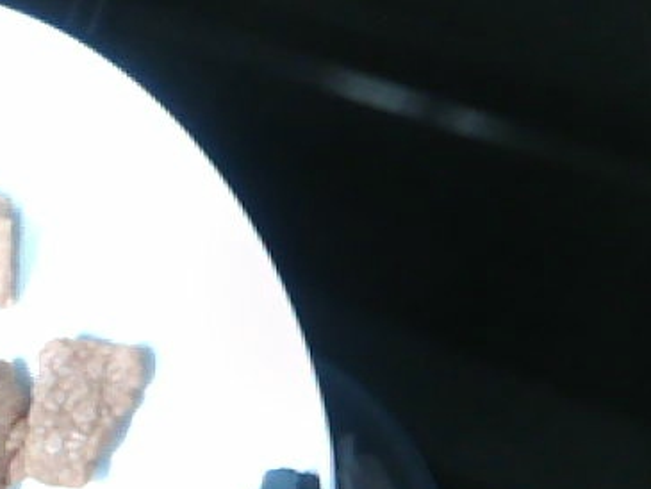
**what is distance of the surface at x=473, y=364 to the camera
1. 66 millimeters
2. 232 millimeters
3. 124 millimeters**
2

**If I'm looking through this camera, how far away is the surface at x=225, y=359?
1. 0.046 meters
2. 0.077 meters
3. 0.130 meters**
3

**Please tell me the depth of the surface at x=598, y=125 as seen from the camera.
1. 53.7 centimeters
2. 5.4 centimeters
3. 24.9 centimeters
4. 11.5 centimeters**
3

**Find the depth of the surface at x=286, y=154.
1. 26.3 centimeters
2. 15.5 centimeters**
1

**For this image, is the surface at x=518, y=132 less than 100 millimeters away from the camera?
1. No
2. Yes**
1

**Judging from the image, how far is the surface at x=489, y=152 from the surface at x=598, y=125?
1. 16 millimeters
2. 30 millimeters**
2

